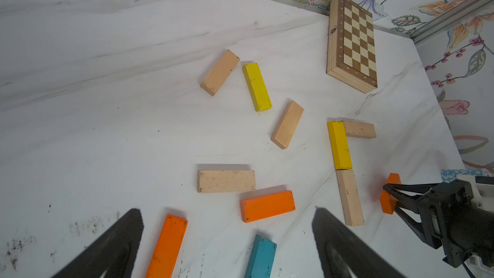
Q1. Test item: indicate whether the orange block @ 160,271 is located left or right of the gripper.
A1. Left

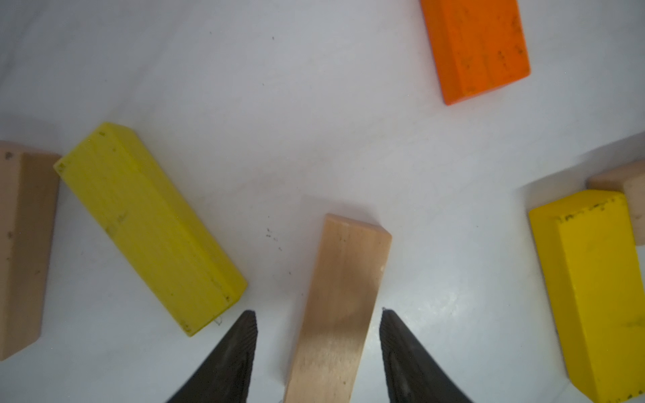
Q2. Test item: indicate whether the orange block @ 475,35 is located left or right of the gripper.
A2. Right

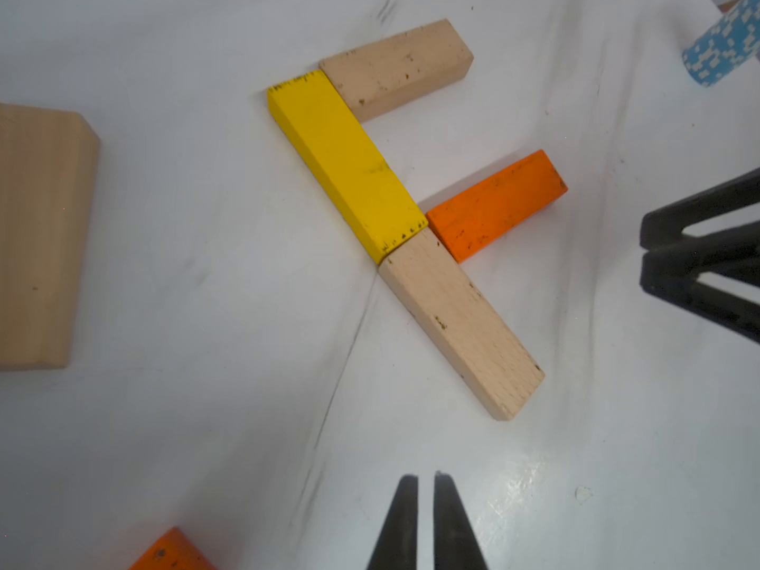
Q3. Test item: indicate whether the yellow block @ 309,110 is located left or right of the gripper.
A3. Left

